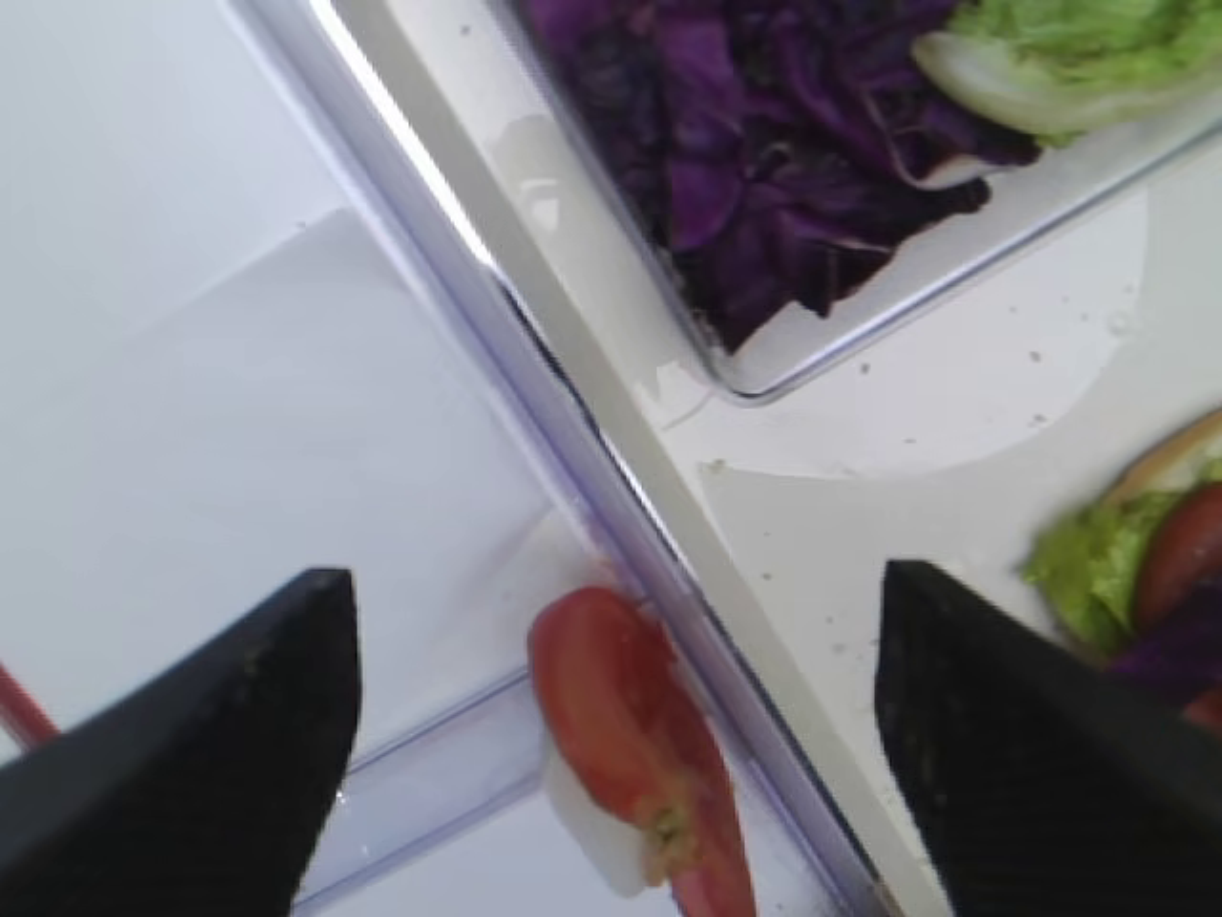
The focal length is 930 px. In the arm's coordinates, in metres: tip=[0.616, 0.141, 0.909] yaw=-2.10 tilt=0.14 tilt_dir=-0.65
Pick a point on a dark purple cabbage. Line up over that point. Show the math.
Dark purple cabbage: pixel (774, 134)
Going straight down, the gripper lands at: (604, 411)
Gap right in the image: about 0.036 m
Gap up in the image: about 0.066 m
Image right, in the arm's axes = (cos(yaw), sin(yaw)) = (cos(-2.10), sin(-2.10)) = (-0.505, -0.863)
Image up, in the arm's axes = (-sin(yaw), cos(yaw)) = (0.863, -0.505)
Move = gap right * image right + gap up * image up = 0.036 * (-0.505, -0.863) + 0.066 * (0.863, -0.505) = (0.039, -0.064) m
Target = tip + move = (0.616, 0.141) + (0.039, -0.064) = (0.655, 0.077) m
Distance to move = sqrt(0.039^2 + (-0.064)^2) = 0.075 m
Lined up already (within 0.02 m)? 0.075 >= 0.02, so no
